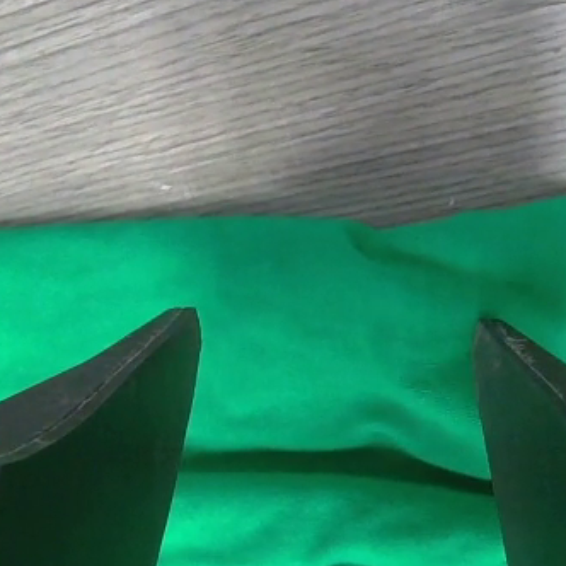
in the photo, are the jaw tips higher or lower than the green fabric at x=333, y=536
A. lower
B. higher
B
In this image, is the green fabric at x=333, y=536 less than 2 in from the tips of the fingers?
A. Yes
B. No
B
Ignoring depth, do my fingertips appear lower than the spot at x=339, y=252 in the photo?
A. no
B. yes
B
